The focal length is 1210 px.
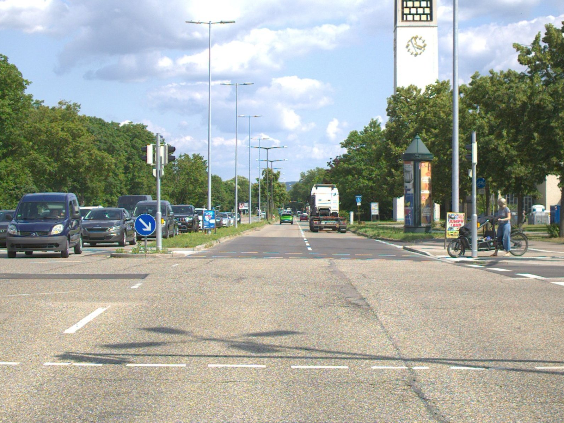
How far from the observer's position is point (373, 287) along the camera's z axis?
19050 millimetres

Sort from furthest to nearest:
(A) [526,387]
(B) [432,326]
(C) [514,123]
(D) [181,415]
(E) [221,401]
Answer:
(C) [514,123] > (B) [432,326] > (A) [526,387] > (E) [221,401] > (D) [181,415]

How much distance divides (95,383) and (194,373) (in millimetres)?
923

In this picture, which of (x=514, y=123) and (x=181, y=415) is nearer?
(x=181, y=415)

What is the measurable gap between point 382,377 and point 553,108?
46.9 meters

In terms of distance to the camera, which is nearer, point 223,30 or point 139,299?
point 139,299

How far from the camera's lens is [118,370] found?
10.1m

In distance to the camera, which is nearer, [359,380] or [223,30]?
[359,380]

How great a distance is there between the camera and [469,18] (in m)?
41.0

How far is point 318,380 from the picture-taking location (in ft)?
32.3

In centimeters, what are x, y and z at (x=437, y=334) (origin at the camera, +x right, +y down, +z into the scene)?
(167, 132, 1300)

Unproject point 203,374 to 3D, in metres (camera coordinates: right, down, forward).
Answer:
(-0.65, 1.33, 9.96)

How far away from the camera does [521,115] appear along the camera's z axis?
2165 inches

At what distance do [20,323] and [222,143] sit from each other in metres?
44.5

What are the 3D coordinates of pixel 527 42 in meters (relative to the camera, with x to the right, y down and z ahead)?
(11.01, -7.52, 54.13)

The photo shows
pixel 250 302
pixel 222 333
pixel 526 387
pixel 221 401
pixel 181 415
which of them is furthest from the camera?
pixel 250 302

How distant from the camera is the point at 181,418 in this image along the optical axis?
814 centimetres

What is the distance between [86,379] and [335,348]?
297 cm

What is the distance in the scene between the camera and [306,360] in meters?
10.9

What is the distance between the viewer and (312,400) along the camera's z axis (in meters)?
8.94

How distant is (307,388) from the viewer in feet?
30.8

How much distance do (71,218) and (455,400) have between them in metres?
24.9

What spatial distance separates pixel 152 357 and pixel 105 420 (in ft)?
9.54
